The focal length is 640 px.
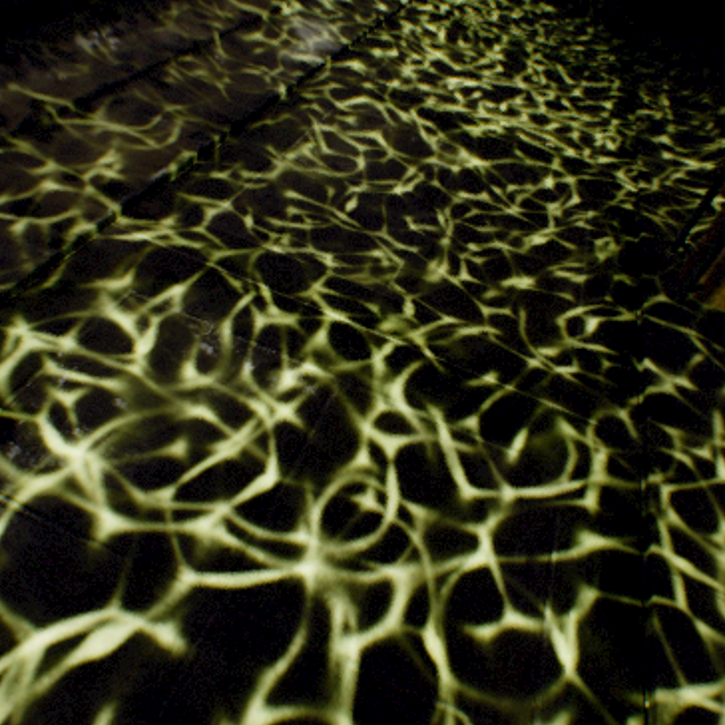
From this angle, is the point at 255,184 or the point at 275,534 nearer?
the point at 275,534

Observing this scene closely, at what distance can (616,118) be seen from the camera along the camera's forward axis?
10816mm

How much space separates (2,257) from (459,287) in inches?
163

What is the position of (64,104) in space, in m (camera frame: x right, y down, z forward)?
(-3.01, -2.63, 6.27)

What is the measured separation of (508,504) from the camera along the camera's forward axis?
4801mm

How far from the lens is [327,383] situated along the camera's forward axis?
16.8 ft

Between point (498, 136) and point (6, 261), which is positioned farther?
point (498, 136)

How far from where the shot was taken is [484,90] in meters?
10.8

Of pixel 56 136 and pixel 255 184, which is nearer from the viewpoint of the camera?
pixel 56 136

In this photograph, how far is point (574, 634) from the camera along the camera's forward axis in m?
4.09

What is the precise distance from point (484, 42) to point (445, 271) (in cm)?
806

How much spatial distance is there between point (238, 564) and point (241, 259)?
9.19 feet

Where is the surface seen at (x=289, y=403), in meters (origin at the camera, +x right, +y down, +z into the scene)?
(-0.56, 0.29, 4.99)

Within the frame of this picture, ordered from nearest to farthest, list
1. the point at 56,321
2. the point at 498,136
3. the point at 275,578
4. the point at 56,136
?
the point at 275,578, the point at 56,321, the point at 56,136, the point at 498,136

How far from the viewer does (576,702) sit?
381 centimetres

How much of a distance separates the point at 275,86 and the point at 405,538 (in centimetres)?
641

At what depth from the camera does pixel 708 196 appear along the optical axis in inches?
273

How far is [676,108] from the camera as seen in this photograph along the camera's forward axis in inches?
450

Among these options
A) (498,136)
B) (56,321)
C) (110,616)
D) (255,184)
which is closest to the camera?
(110,616)

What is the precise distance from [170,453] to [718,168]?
9.06 metres

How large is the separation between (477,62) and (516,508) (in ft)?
32.4

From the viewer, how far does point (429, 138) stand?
8.70 metres

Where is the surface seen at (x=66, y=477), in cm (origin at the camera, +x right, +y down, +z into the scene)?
(-188, 71, 421)
